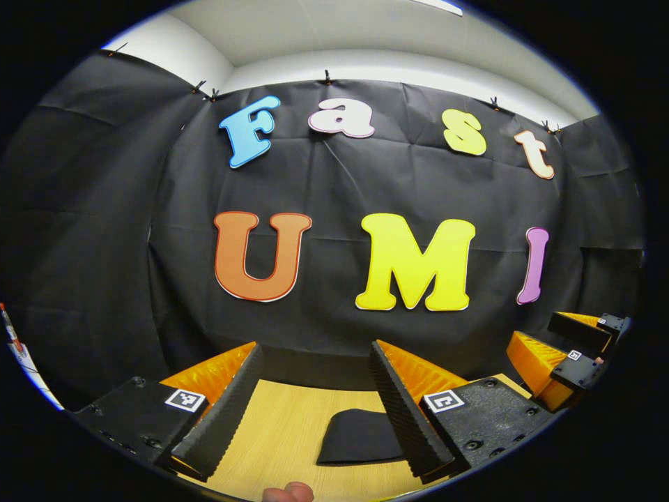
point (302, 211) / point (174, 162) distance (cm): 58.7
range to point (174, 162) (cm): 63.5
point (371, 152) z distance from camera (cm): 58.9
